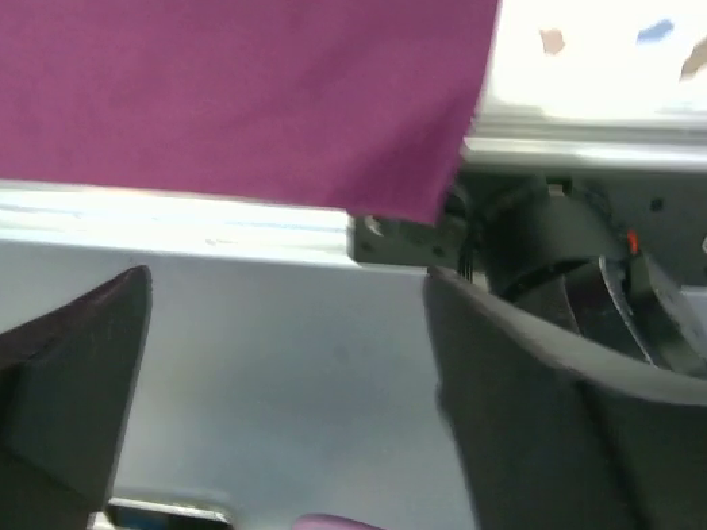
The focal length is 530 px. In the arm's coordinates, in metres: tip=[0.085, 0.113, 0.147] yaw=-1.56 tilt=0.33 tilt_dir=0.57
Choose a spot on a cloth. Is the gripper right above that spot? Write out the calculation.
Cloth: pixel (187, 33)
Spot straight below the gripper: (339, 94)
Offset right in the image ≈ -0.077 m
Offset up in the image ≈ 0.026 m
Image right, in the arm's axes = (cos(yaw), sin(yaw)) = (cos(-1.56), sin(-1.56)) = (0.011, -1.000)
Image up, in the arm's axes = (-sin(yaw), cos(yaw)) = (1.000, 0.011)
Move = offset right × image right + offset up × image up = -0.077 × (0.011, -1.000) + 0.026 × (1.000, 0.011) = (0.025, 0.077) m
Target = tip + move = (0.085, 0.113) + (0.025, 0.077) = (0.110, 0.190) m
Distance to move = √(0.025² + 0.077²) = 0.081 m
Lined up (within 0.02 m)? 0.081 ≥ 0.02, so no
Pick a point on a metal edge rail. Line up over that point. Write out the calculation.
Metal edge rail: pixel (119, 215)
Spot straight below the gripper: (339, 94)
Offset right in the image ≈ -0.136 m
Offset up in the image ≈ -0.094 m
Image right, in the arm's axes = (cos(yaw), sin(yaw)) = (cos(-1.56), sin(-1.56)) = (0.011, -1.000)
Image up, in the arm's axes = (-sin(yaw), cos(yaw)) = (1.000, 0.011)
Move = offset right × image right + offset up × image up = -0.136 × (0.011, -1.000) + (-0.094) × (1.000, 0.011) = (-0.095, 0.135) m
Target = tip + move = (0.085, 0.113) + (-0.095, 0.135) = (-0.010, 0.248) m
Distance to move = √((-0.095)² + 0.135²) = 0.165 m
Lined up already (within 0.02 m)? 0.165 ≥ 0.02, so no
